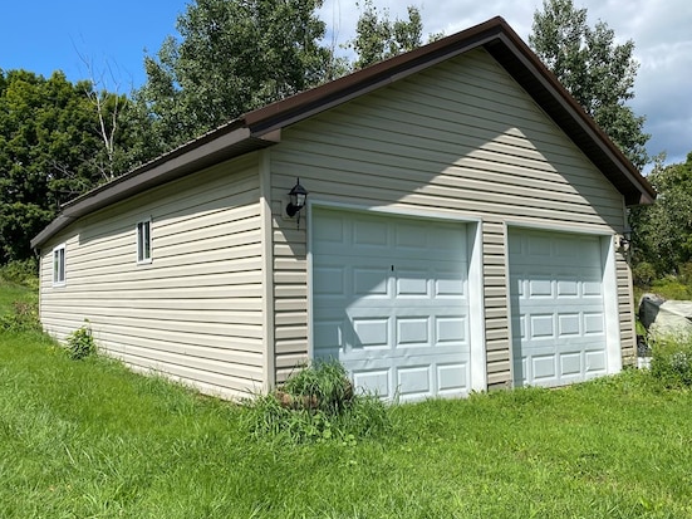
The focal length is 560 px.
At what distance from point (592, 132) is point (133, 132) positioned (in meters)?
18.5

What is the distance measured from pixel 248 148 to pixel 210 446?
2959mm

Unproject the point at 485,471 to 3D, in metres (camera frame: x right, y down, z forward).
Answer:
(1.04, 1.59, 4.23)

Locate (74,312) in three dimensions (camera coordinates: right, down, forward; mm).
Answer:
(-5718, 1110, 11754)

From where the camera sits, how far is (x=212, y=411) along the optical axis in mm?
5550

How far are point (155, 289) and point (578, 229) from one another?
21.6ft

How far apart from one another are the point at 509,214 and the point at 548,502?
16.4 ft

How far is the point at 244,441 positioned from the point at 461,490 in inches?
72.5

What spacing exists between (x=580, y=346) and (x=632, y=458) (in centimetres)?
447

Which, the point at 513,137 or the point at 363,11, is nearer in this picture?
the point at 513,137

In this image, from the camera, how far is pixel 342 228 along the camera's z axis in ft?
21.0

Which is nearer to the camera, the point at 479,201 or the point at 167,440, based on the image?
the point at 167,440

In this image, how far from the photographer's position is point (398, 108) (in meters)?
6.94

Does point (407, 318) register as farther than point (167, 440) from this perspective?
Yes

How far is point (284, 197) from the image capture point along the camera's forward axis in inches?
229

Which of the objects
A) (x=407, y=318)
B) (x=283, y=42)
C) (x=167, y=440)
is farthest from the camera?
(x=283, y=42)

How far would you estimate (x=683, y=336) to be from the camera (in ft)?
28.7

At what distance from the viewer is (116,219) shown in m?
9.45

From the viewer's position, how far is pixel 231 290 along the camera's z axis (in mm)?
6176

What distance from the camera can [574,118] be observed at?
8656 mm

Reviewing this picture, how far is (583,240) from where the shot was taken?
366 inches

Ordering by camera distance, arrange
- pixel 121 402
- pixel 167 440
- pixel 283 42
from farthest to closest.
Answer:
1. pixel 283 42
2. pixel 121 402
3. pixel 167 440

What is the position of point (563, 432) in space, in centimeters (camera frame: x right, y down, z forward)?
(210, 168, 547)
